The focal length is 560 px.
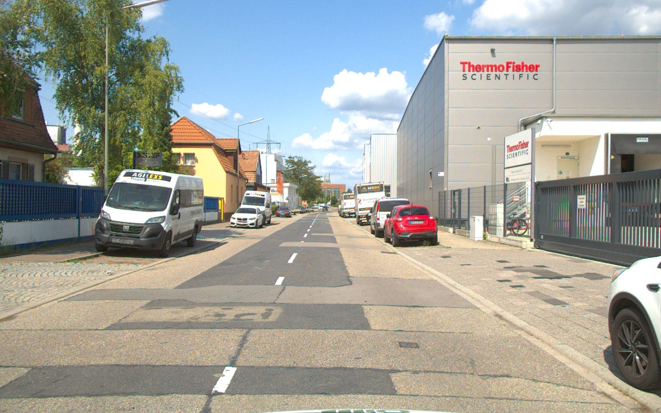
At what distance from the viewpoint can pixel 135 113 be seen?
22.3 metres

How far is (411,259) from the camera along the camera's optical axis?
16760mm

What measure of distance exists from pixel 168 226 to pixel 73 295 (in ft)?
22.2

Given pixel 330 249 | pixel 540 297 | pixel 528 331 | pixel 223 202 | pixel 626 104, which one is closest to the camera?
pixel 528 331

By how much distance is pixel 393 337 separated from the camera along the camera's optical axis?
637 cm

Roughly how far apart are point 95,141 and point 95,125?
65 centimetres

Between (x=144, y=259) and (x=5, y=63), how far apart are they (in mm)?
5963

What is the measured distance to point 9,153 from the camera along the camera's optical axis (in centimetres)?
2287

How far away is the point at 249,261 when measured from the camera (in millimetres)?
14881

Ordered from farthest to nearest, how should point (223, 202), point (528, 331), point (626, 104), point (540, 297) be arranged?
point (223, 202) → point (626, 104) → point (540, 297) → point (528, 331)

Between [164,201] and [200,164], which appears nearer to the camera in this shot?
[164,201]

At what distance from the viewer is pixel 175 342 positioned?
6.06 m

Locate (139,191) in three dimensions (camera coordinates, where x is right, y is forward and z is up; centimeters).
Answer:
(-633, 1791, 36)

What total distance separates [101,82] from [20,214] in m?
8.46

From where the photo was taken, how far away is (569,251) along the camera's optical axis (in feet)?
54.6

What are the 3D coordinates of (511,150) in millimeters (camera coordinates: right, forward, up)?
(7348, 23270, 2107)

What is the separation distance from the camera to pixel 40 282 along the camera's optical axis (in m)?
10.6

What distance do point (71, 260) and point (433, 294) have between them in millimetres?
9295

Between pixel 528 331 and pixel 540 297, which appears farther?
pixel 540 297

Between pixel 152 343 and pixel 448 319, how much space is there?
3863 mm

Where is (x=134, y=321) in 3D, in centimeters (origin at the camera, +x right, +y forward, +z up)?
(-260, 717, -145)

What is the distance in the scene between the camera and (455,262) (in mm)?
14671
